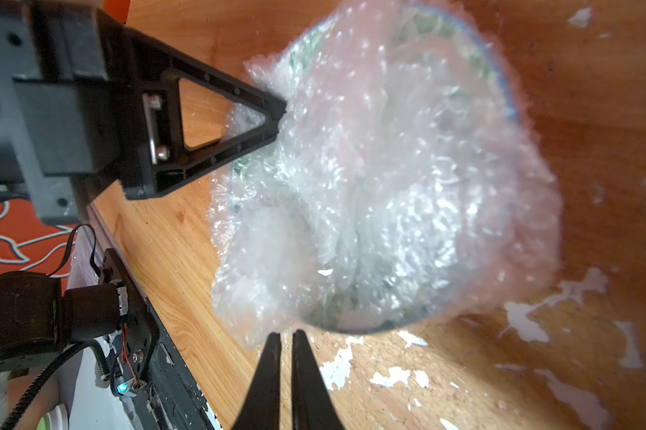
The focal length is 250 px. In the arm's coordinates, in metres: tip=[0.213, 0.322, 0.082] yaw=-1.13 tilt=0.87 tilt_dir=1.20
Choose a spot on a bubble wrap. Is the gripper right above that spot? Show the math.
Bubble wrap: pixel (381, 181)
Going straight down, the gripper lands at: (361, 310)
Offset right in the picture ≈ 0.035 m
Offset up in the picture ≈ 0.056 m
Picture right, in the arm's axes = (cos(yaw), sin(yaw)) = (cos(-1.13), sin(-1.13)) = (0.427, -0.904)
Picture up, in the arm's axes = (-sin(yaw), cos(yaw)) = (0.904, 0.427)
Move = offset right · picture right + offset up · picture up = 0.035 · (0.427, -0.904) + 0.056 · (0.904, 0.427) = (0.066, -0.008) m
Goal = tip + move = (0.213, 0.322) + (0.066, -0.008) = (0.279, 0.314) m
Length of the move = √(0.066² + (-0.008)²) = 0.066 m
Lined up (within 0.02 m)? 0.066 ≥ 0.02, so no
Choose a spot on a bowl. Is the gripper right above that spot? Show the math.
Bowl: pixel (435, 25)
Going straight down, the gripper lands at: (361, 310)
Offset right in the picture ≈ 0.053 m
Offset up in the picture ≈ 0.099 m
Picture right, in the arm's axes = (cos(yaw), sin(yaw)) = (cos(-1.13), sin(-1.13)) = (0.427, -0.904)
Picture up, in the arm's axes = (-sin(yaw), cos(yaw)) = (0.904, 0.427)
Move = offset right · picture right + offset up · picture up = 0.053 · (0.427, -0.904) + 0.099 · (0.904, 0.427) = (0.112, -0.006) m
Goal = tip + move = (0.213, 0.322) + (0.112, -0.006) = (0.325, 0.316) m
Length of the move = √(0.112² + (-0.006)²) = 0.112 m
Lined up (within 0.02 m)? 0.112 ≥ 0.02, so no
